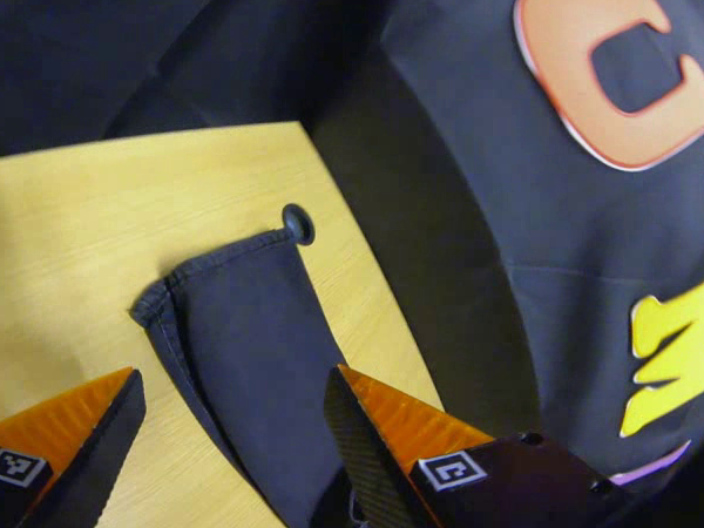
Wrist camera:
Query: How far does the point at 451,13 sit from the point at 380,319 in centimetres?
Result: 45.2 centimetres
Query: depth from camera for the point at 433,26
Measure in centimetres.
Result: 34.3 centimetres
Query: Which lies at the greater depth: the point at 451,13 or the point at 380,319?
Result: The point at 380,319
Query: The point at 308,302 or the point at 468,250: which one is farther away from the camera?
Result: The point at 468,250
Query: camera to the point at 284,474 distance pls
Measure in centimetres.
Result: 28.6 centimetres
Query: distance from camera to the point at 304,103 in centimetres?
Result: 47.4 centimetres
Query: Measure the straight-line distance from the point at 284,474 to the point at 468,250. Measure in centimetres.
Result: 34.3 centimetres
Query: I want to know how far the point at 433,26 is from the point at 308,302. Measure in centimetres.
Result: 37.7 centimetres
